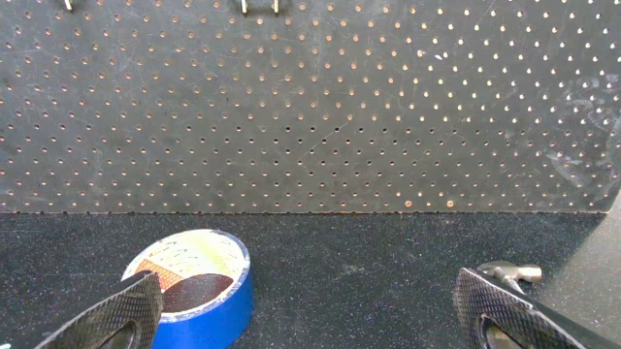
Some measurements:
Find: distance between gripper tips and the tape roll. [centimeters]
21.2 cm
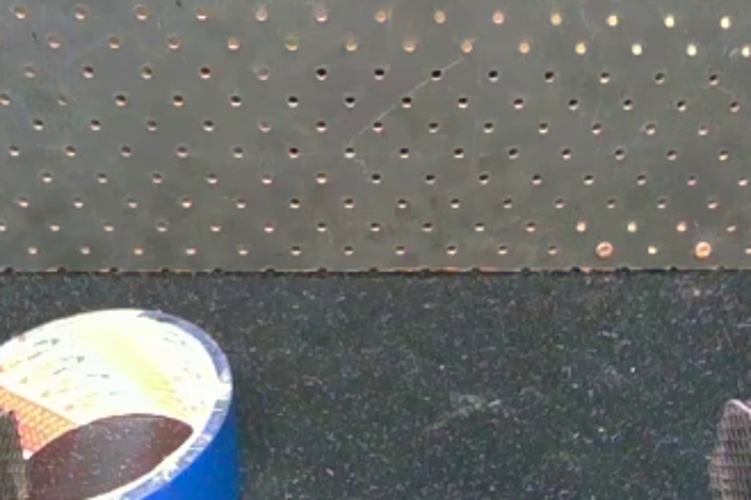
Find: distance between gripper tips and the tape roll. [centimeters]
21.4 cm
